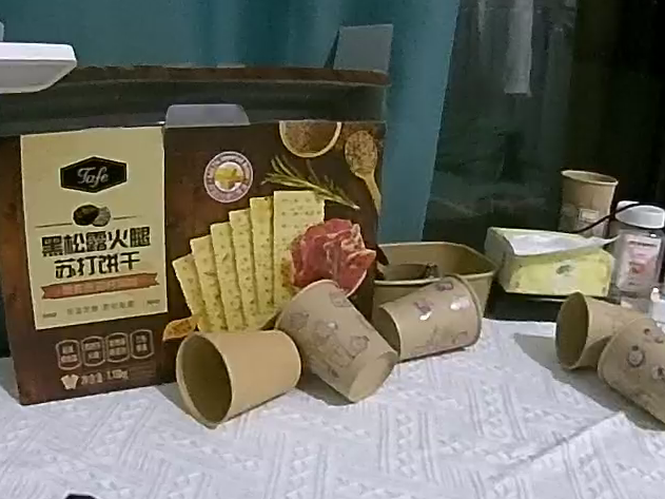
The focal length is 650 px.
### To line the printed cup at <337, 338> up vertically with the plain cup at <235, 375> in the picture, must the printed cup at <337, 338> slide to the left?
yes

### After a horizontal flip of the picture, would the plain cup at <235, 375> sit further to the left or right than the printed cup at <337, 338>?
right

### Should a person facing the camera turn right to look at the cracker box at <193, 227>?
yes

